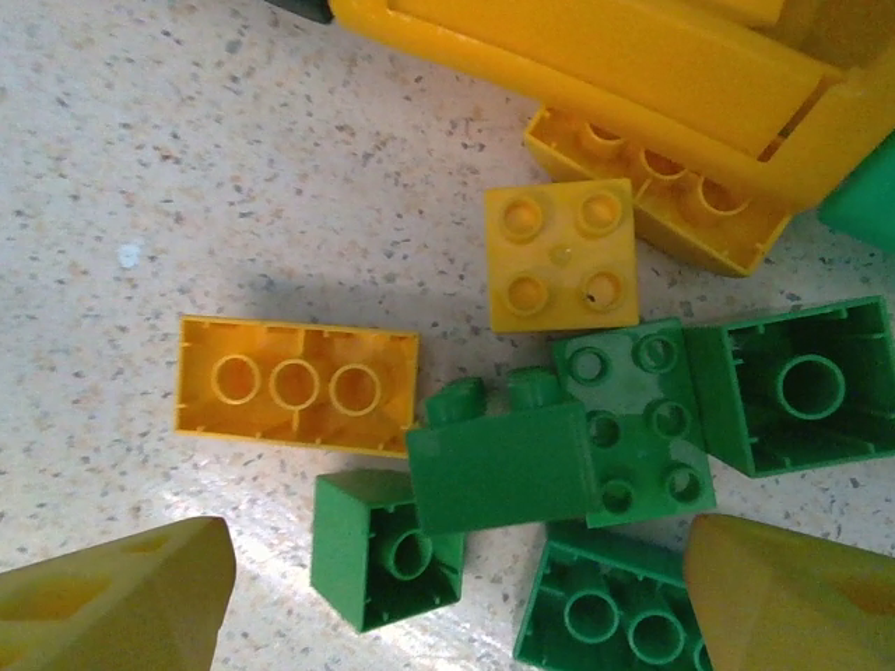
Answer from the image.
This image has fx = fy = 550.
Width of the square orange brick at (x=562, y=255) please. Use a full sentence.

The estimated width of the square orange brick at (x=562, y=255) is 0.031 metres.

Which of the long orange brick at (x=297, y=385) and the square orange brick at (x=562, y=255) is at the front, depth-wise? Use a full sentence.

Checking the long orange brick at (x=297, y=385) against the square orange brick at (x=562, y=255), the one with less depth is the square orange brick.

